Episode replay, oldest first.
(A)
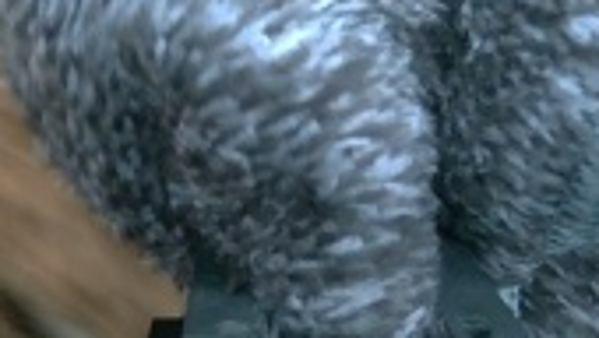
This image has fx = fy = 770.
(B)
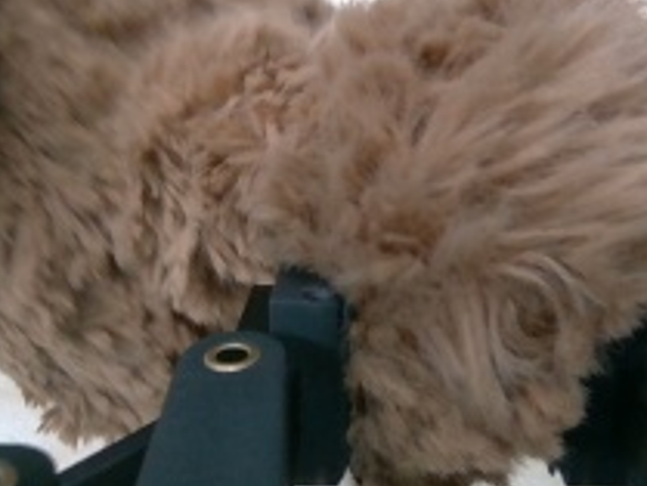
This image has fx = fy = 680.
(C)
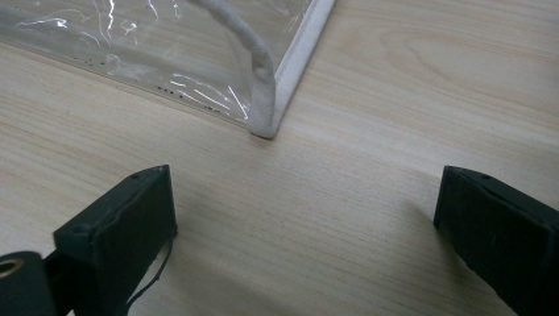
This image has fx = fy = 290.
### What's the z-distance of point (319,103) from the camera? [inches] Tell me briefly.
Depth: 4.9 inches.

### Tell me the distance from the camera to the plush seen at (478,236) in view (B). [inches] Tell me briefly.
3.1 inches, roughly.

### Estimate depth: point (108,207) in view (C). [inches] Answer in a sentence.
It's 2.5 inches away.

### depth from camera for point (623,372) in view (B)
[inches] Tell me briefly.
3.1 inches from the camera.

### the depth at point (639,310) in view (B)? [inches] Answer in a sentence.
I'd estimate 3.0 inches.

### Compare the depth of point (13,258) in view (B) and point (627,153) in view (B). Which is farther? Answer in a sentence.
That's point (13,258) in view (B).

